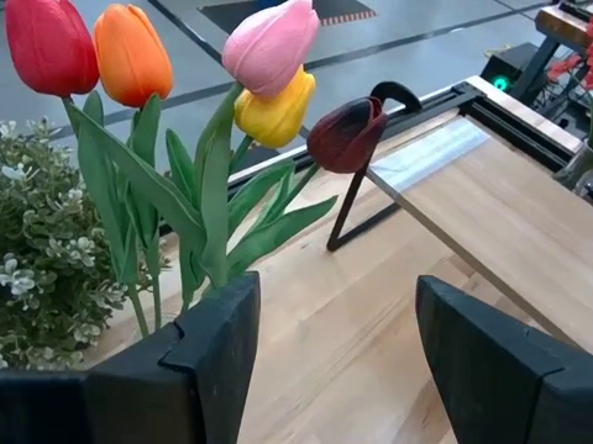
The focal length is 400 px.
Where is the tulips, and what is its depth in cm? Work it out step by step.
Pixel: (145, 74)
Endpoints: (98, 65), (162, 43)
Span in the image = sqrt((162 - 98)**2 + (65 - 43)**2) = 68 px
Real span ~ 3.0 cm
Distance = focal length * real span / span in the image = 400 * 3.0 / 68 = 17.6 cm
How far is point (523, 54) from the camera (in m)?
2.187
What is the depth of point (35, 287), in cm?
22.8
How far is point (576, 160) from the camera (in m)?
0.575
